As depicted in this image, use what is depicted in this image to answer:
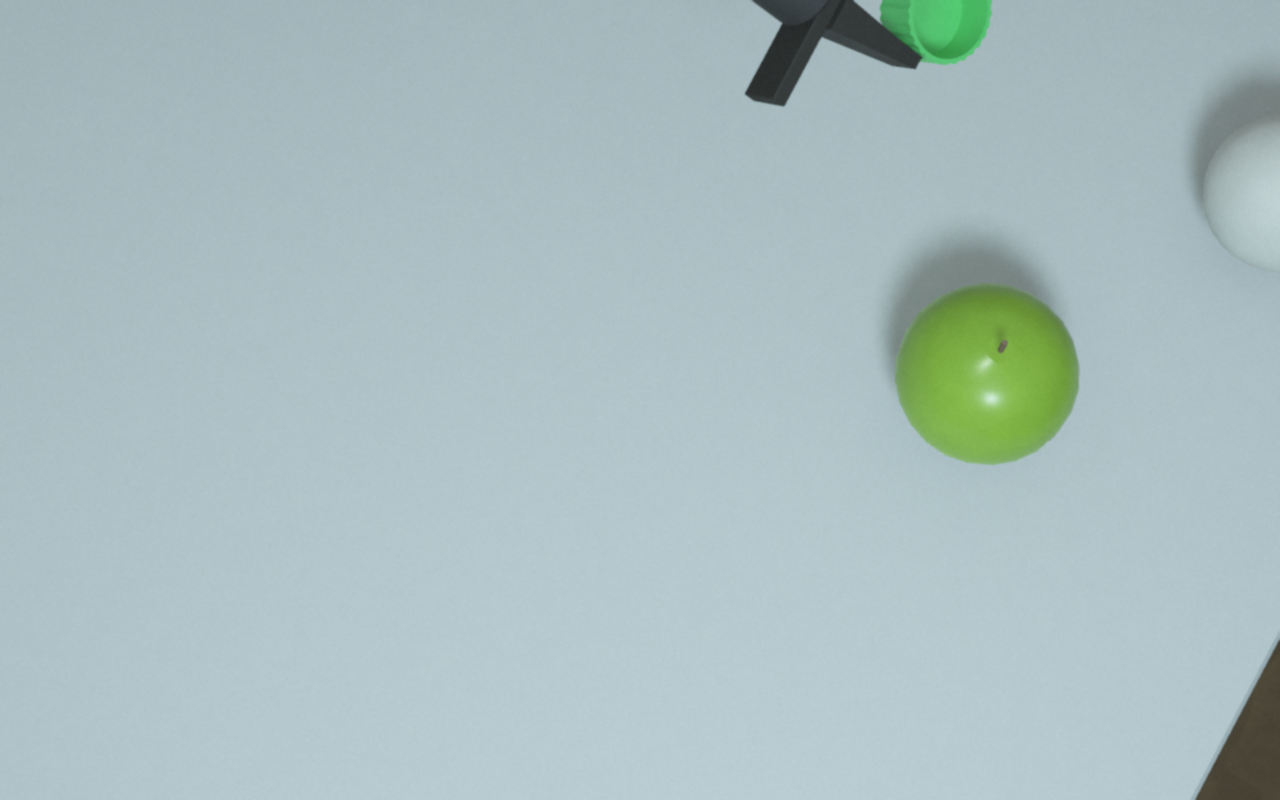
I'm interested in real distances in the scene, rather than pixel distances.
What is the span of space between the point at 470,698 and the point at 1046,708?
0.235m

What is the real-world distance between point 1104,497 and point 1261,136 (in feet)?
0.530

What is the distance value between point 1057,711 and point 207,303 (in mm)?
398

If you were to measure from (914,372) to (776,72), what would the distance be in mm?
149

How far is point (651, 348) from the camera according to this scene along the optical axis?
0.854m

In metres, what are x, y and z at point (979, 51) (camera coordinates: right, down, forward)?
(0.152, -0.156, 0.889)

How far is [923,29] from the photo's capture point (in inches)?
29.55

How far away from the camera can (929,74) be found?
2.909ft

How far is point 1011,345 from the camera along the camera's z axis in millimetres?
782

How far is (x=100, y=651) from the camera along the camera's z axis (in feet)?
2.695

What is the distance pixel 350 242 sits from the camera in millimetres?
868

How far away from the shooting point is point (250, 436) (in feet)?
2.772

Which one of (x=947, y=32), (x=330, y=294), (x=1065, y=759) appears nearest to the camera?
(x=947, y=32)

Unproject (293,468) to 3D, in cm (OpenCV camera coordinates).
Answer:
(-14.7, 2.9, 84.1)

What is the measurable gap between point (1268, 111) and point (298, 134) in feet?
1.410

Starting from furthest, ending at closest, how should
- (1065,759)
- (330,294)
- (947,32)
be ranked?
(330,294) → (1065,759) → (947,32)

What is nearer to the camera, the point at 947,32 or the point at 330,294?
the point at 947,32

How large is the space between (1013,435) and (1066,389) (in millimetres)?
28

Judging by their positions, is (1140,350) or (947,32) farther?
(1140,350)

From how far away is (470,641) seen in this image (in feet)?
2.694

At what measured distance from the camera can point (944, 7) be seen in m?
0.753

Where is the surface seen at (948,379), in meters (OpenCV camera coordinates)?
(0.122, -0.008, 0.784)

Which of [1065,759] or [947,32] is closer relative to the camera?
[947,32]
